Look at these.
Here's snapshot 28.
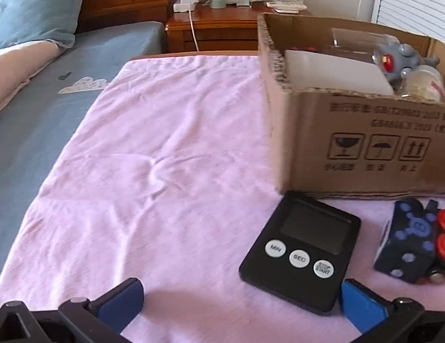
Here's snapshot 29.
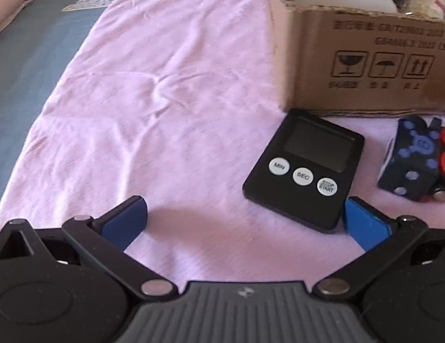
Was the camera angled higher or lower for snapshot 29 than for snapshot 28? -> Lower
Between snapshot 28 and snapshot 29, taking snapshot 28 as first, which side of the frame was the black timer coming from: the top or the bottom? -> The bottom
